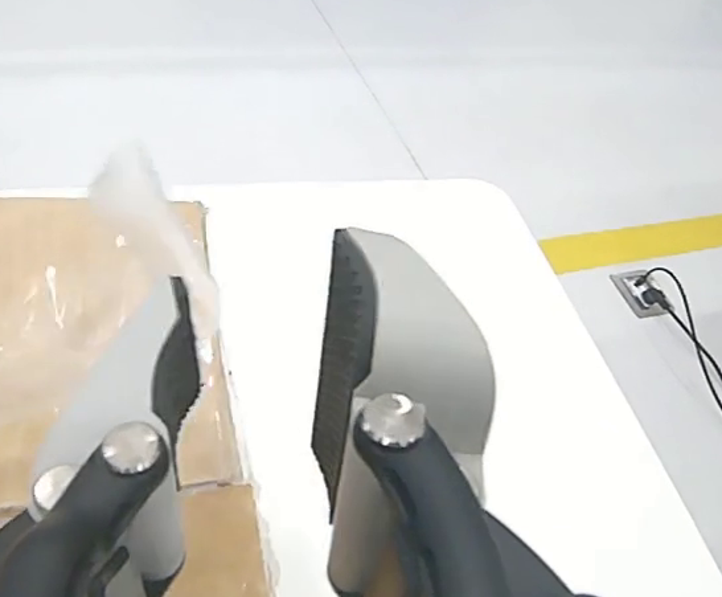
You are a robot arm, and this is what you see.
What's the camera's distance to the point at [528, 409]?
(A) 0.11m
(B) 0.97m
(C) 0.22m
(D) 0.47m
D
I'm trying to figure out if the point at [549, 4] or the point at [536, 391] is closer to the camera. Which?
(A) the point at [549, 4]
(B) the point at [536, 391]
B
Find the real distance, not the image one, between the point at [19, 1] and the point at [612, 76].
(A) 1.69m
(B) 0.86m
A
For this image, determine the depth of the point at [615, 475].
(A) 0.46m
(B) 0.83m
A
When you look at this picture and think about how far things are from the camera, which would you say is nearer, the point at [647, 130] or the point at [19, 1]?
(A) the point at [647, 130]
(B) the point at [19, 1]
B
